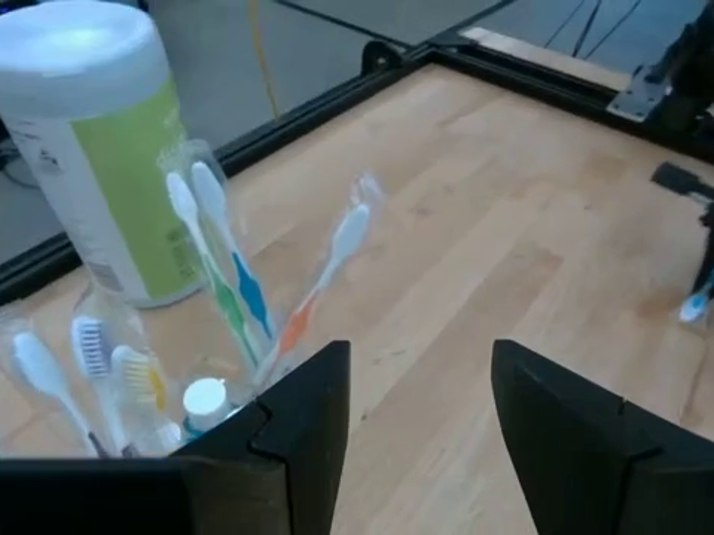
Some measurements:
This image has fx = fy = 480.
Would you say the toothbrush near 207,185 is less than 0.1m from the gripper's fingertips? no
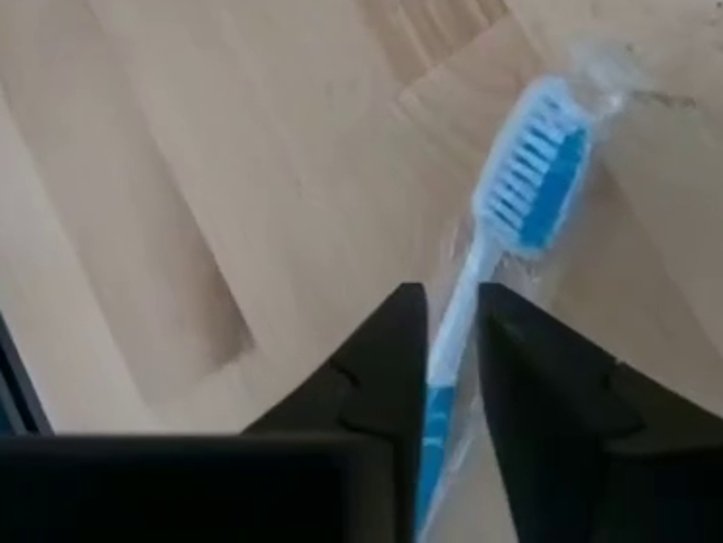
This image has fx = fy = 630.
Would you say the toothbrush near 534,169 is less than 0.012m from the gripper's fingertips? no
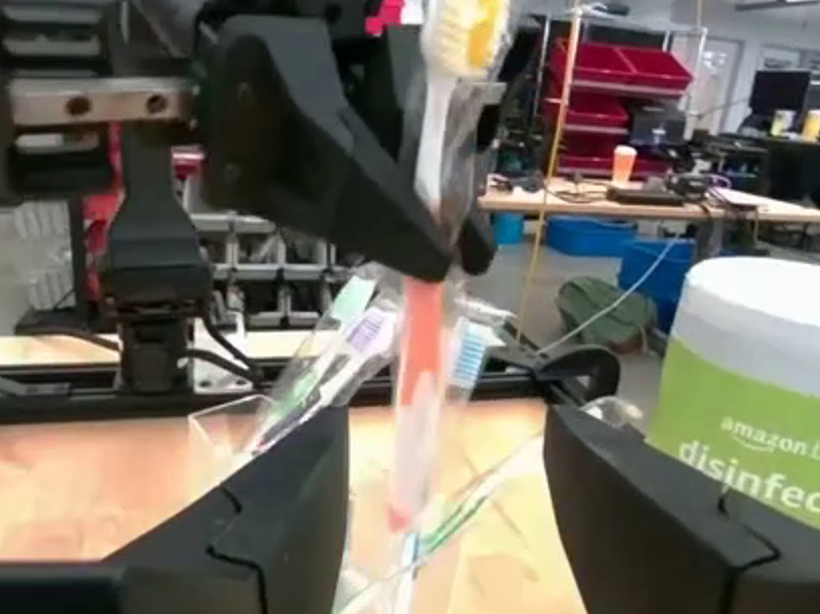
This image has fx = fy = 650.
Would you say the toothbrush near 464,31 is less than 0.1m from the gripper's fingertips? yes
